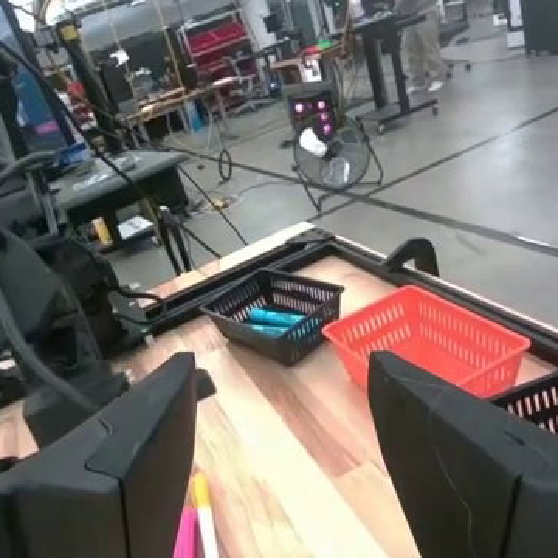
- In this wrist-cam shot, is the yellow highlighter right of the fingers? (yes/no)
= no
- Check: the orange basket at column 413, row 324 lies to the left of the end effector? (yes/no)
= no
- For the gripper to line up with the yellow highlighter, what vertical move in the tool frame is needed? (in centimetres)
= 26.7 down
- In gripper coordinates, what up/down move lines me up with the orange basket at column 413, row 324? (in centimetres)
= 17.0 down
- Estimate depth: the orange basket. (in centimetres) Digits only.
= 52.1
